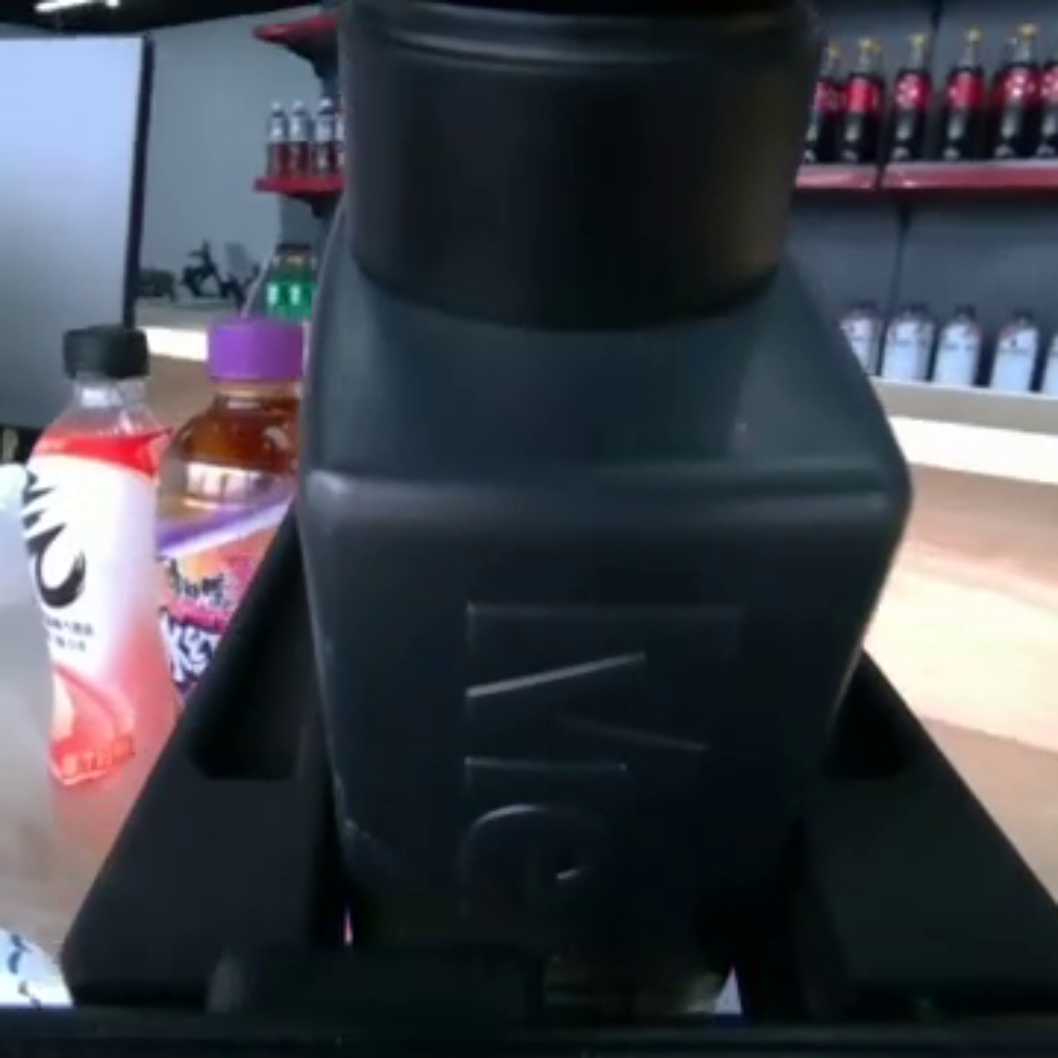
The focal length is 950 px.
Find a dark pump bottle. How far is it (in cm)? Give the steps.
Pixel: (580, 553)
Opposite edges: (304, 443), (900, 534)
Span in pixels = √((900 − 304)² + (534 − 443)²) = 603 px
Actual span ≈ 3.4 cm
Depth = focal length × actual span ÷ span in pixels = 950 × 3.4 ÷ 603 = 5.4 cm
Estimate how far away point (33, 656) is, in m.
0.407
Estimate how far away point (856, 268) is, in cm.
213.7
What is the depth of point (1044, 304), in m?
1.907
